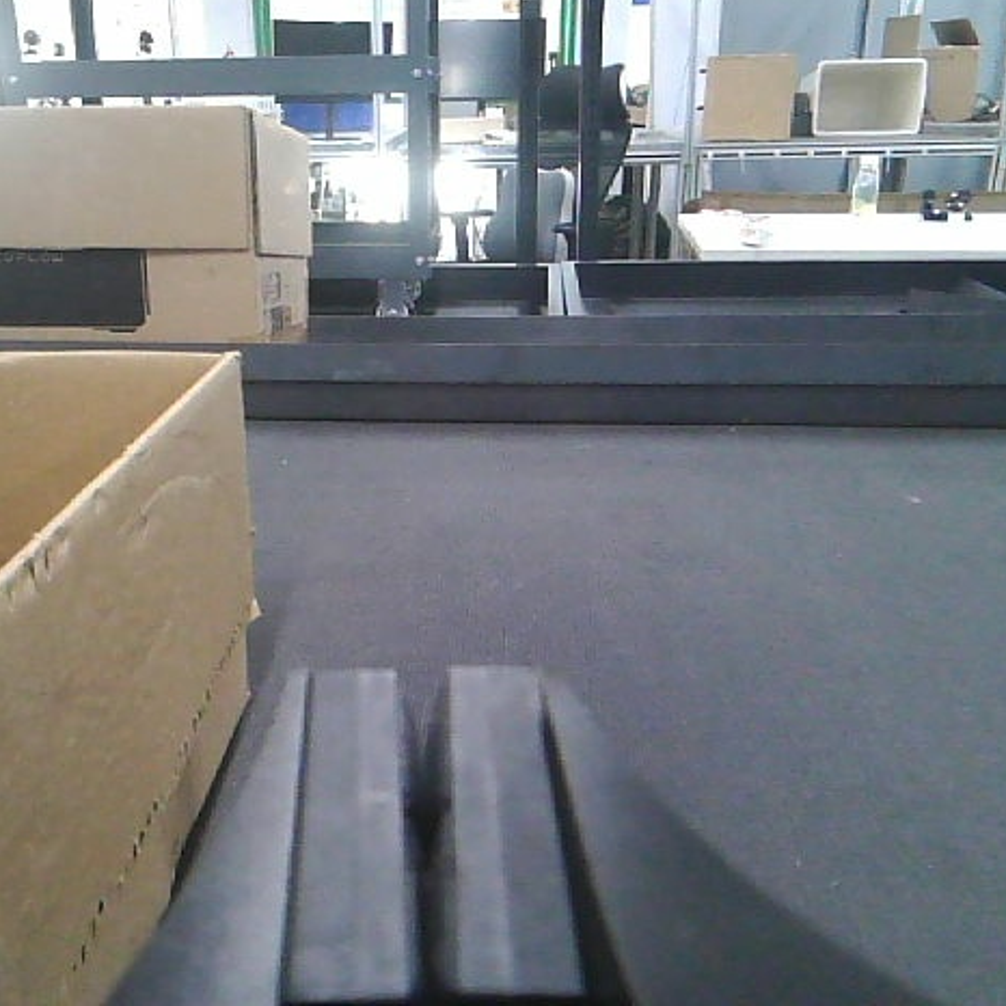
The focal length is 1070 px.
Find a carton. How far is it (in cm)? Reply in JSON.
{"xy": [57, 223], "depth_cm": 102.8}
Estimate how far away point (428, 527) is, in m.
0.800
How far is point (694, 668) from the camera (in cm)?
60.6
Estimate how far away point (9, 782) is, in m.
0.285
